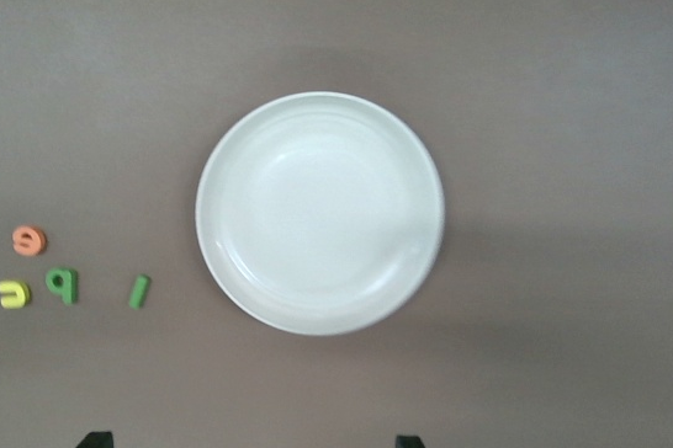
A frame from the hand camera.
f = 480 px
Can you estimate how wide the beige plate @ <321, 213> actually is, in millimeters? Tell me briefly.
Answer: The beige plate @ <321, 213> is approximately 199 millimeters in width.
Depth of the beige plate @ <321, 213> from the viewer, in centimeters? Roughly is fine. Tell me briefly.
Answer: Along the camera's viewing axis, the beige plate @ <321, 213> is 40 centimeters out.
